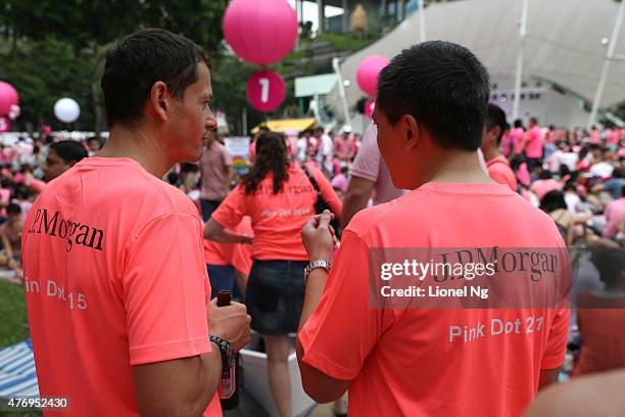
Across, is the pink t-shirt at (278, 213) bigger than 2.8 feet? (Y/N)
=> N
